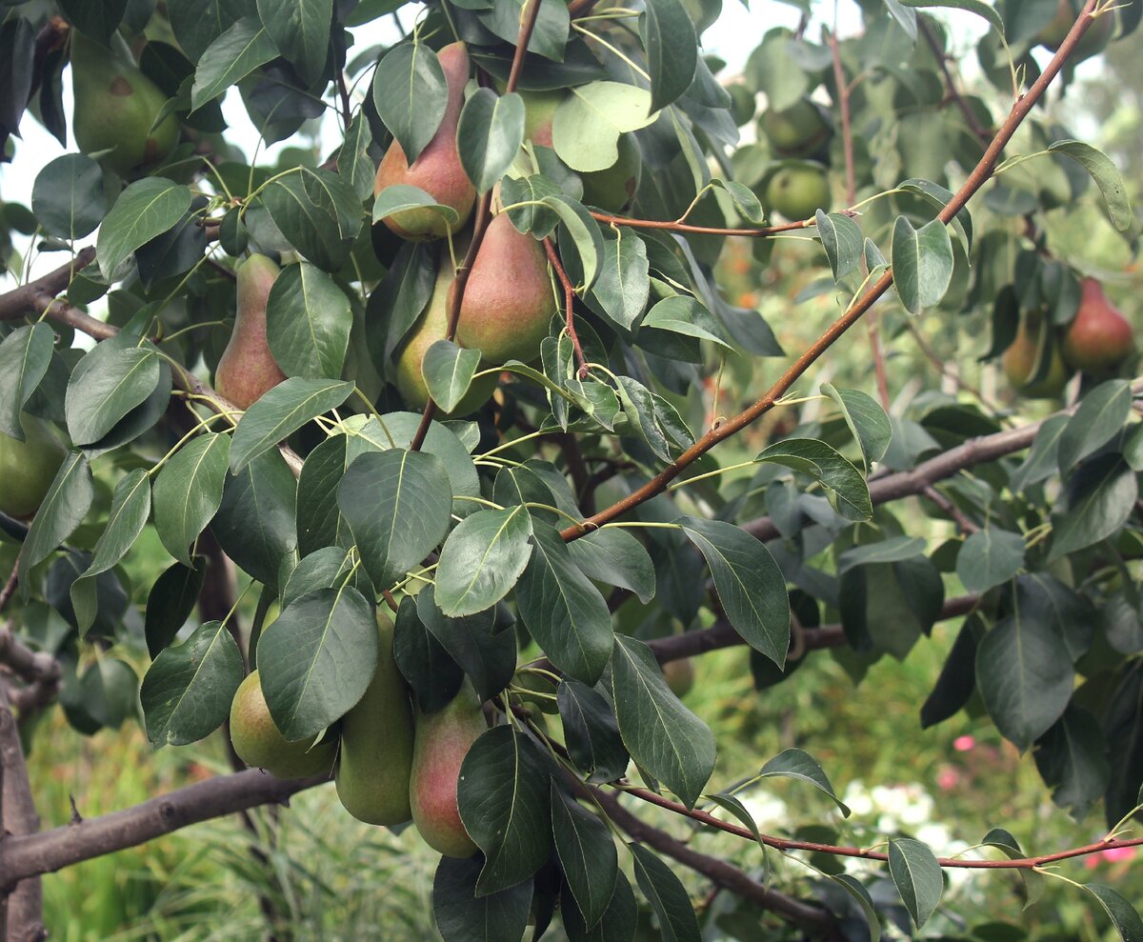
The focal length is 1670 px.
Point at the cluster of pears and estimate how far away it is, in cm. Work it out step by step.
Location: (493, 272)
Edge pixels: (439, 52), (487, 395)
Apparent span = √((487 − 439)² + (395 − 52)²) = 346 px
Real span ≈ 16.7 cm
Depth = focal length × real span ÷ apparent span = 1670 × 16.7 ÷ 346 = 80.6 cm
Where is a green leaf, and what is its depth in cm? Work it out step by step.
Location: (659, 724)
Edge pixels: (616, 637), (698, 794)
Apparent span = √((698 − 616)² + (794 − 637)²) = 177 px
Real span ≈ 7.8 cm
Depth = focal length × real span ÷ apparent span = 1670 × 7.8 ÷ 177 = 73.6 cm
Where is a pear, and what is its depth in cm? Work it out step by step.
Location: (378, 743)
Edge pixels: (371, 823), (388, 620)
Apparent span = √((388 − 371)² + (823 − 620)²) = 204 px
Real span ≈ 9.5 cm
Depth = focal length × real span ÷ apparent span = 1670 × 9.5 ÷ 204 = 77.8 cm
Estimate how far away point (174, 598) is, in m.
0.847
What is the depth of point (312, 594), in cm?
71.7
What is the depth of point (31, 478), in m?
0.926
